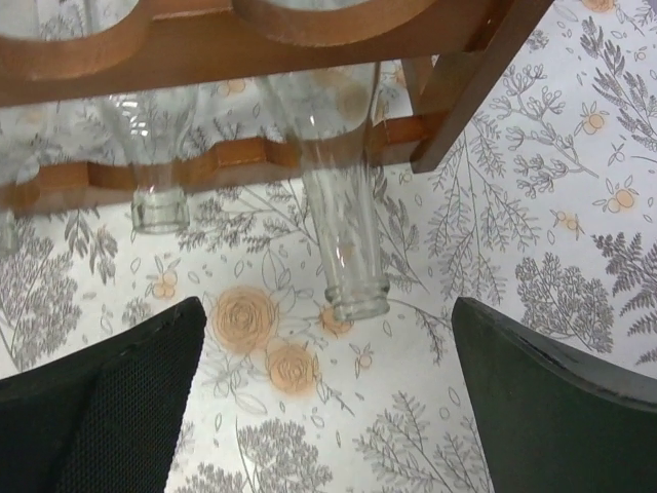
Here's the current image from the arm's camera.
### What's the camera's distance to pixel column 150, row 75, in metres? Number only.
0.157

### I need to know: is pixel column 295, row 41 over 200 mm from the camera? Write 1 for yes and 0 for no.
0

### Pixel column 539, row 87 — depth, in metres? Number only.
0.311

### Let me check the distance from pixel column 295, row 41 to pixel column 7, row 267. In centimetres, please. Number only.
22.9

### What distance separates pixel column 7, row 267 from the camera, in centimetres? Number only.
26.7

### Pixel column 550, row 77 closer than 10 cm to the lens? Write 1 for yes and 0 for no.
0

